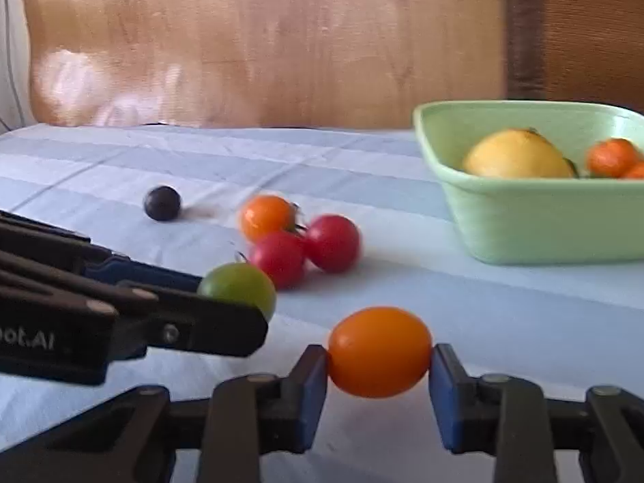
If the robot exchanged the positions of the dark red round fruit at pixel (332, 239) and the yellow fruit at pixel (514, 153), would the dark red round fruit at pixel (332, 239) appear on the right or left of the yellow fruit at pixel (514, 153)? right
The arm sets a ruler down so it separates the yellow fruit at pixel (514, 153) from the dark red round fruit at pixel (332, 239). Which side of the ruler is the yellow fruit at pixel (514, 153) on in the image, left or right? right
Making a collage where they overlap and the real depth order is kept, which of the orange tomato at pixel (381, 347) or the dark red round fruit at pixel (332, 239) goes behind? the dark red round fruit
